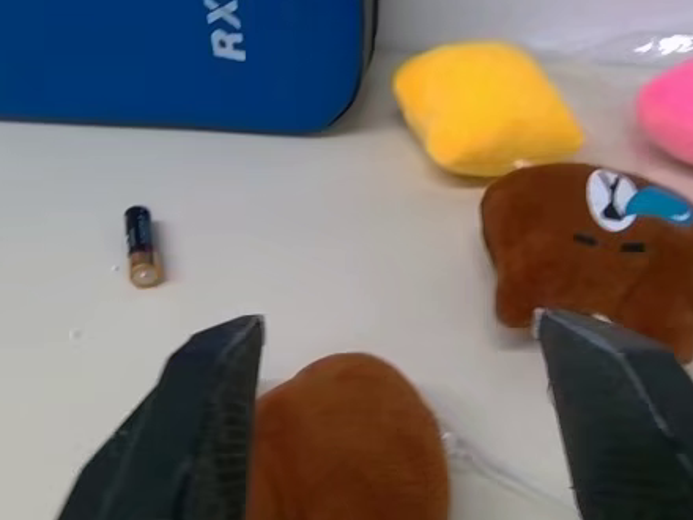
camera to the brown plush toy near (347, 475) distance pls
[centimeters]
18.1 cm

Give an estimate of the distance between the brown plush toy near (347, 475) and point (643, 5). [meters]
0.432 m

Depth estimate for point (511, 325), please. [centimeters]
26.8 cm

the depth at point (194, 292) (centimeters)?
29.7 cm

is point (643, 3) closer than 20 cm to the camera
no

